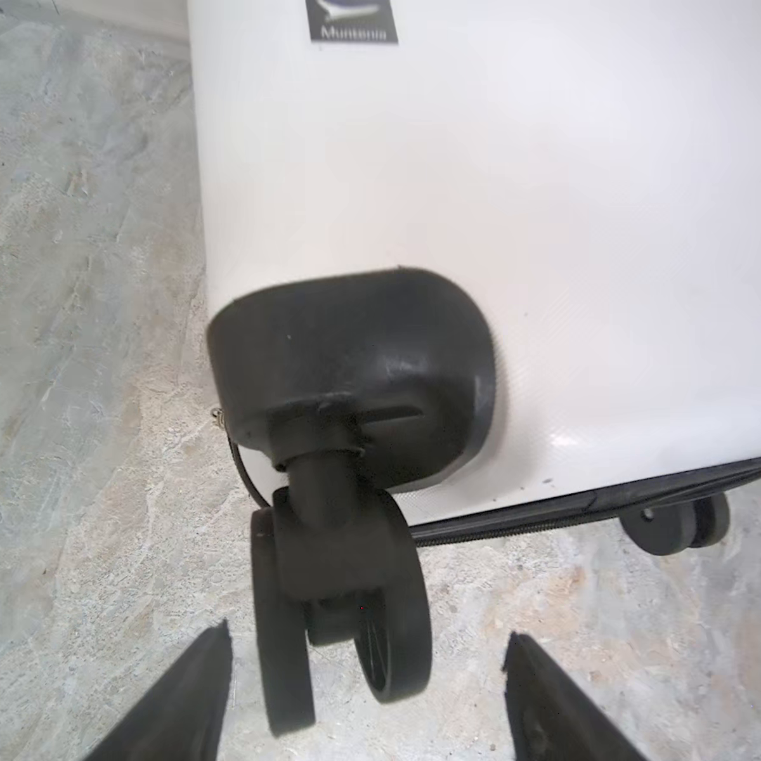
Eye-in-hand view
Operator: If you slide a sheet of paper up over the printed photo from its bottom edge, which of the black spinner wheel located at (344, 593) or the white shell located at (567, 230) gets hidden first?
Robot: The black spinner wheel.
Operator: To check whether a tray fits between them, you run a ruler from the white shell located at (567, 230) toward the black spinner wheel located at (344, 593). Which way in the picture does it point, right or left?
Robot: Left.
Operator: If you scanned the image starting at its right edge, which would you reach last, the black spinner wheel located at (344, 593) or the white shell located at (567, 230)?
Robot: The black spinner wheel.
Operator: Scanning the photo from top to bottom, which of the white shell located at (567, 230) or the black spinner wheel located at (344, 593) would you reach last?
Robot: The black spinner wheel.
